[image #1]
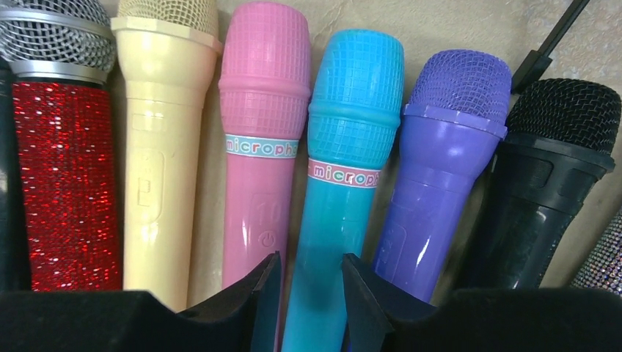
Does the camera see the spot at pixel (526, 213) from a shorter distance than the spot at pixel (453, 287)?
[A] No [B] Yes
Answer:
B
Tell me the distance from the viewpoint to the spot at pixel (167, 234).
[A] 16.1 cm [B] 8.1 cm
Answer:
A
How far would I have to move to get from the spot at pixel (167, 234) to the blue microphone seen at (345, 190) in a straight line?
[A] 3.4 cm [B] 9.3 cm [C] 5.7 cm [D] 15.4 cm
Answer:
B
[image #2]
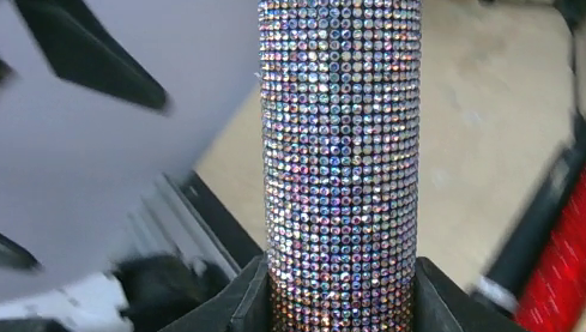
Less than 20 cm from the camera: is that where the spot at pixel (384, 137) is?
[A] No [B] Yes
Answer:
B
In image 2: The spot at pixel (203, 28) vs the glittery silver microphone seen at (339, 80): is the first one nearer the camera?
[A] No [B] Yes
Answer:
A
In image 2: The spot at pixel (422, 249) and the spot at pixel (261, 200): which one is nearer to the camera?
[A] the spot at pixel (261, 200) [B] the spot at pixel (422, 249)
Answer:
B
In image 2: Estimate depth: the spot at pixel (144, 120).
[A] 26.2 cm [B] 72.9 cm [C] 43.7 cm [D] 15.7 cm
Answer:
B
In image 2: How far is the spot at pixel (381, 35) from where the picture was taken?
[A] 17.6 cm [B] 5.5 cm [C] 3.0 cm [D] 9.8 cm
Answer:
D
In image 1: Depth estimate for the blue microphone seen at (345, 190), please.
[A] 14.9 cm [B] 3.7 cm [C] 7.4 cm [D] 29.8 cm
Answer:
A
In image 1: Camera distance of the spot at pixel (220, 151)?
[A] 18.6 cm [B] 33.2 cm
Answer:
A
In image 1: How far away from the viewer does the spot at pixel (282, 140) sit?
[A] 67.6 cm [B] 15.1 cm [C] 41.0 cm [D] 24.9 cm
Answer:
B
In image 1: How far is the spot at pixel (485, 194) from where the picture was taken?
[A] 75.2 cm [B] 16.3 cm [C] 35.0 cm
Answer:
B
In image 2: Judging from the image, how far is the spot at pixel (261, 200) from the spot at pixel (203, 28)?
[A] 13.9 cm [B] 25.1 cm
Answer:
B
